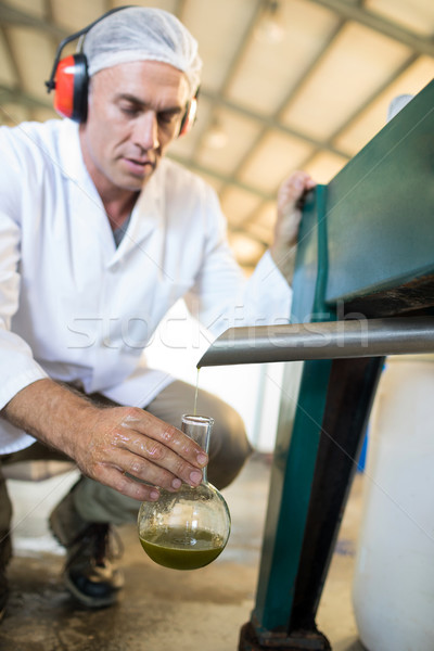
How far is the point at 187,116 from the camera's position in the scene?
119 cm

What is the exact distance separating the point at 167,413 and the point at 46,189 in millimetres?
520

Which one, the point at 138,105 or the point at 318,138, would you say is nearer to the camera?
the point at 138,105

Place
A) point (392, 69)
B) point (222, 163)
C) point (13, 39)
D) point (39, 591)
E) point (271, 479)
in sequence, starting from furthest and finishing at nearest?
point (222, 163) → point (13, 39) → point (392, 69) → point (39, 591) → point (271, 479)

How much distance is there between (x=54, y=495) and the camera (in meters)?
2.03

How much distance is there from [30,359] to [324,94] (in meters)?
3.63

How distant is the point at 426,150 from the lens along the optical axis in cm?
49

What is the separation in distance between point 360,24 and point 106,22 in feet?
8.33

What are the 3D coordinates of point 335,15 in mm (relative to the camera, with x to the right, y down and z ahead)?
(688, -1794, 3170)

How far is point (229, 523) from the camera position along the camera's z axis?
0.66 metres

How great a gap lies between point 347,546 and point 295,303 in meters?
1.01

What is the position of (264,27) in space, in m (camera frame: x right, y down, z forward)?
(0.28, -1.79, 3.29)

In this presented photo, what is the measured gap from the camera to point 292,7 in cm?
323

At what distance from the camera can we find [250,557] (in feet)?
4.75

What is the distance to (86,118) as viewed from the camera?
1148 millimetres

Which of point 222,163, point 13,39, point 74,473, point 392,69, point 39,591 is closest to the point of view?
point 39,591

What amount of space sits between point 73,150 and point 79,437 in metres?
0.71

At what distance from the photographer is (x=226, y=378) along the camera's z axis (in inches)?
154

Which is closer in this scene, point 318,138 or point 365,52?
point 365,52

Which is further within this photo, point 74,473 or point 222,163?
point 222,163

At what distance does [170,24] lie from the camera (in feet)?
3.70

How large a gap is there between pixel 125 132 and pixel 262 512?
1431mm

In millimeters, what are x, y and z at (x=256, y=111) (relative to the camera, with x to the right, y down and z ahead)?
(322, -1743, 4453)
